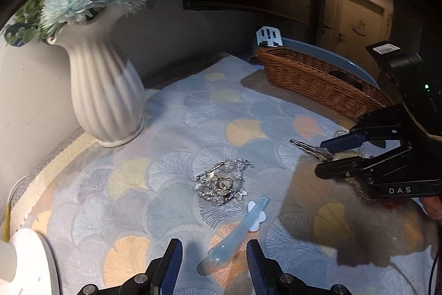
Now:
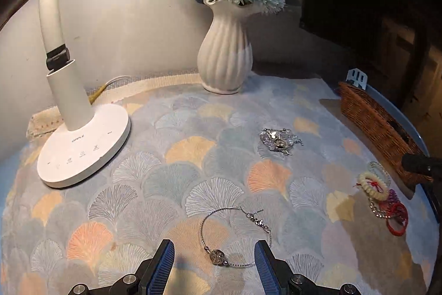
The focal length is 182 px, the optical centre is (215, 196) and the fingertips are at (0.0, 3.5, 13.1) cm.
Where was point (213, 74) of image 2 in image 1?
[100, 126]
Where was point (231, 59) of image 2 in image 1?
[111, 97]
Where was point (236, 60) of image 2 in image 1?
[119, 93]
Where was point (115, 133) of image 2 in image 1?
[44, 279]
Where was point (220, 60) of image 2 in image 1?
[99, 104]
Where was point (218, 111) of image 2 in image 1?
[130, 176]
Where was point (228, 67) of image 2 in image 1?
[113, 108]
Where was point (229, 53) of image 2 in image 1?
[105, 90]
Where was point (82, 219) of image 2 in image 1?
out of view
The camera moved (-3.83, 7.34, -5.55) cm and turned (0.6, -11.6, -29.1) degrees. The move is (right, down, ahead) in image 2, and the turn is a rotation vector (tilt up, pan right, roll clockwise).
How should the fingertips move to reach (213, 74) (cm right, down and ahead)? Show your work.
In image 1: (100, 126)
Lens distortion: too large to triangulate
Estimated depth ≈ 24.3 cm
Right of the camera ≈ -0.4 cm
Down from the camera ≈ -19.3 cm
From the fingertips = (right, down, depth) - fingertips = (-0.4, -19.3, 24.3) - (0.0, 3.5, 13.1) = (-0.4, -22.8, 11.2) cm
Between the fingers? no
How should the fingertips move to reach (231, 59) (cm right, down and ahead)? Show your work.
In image 1: (111, 97)
Lens distortion: too large to triangulate
Estimated depth ≈ 21.7 cm
Right of the camera ≈ 2.3 cm
Down from the camera ≈ -20.5 cm
From the fingertips = (right, down, depth) - fingertips = (2.3, -20.5, 21.7) - (0.0, 3.5, 13.1) = (2.3, -24.0, 8.6) cm
Between the fingers? no
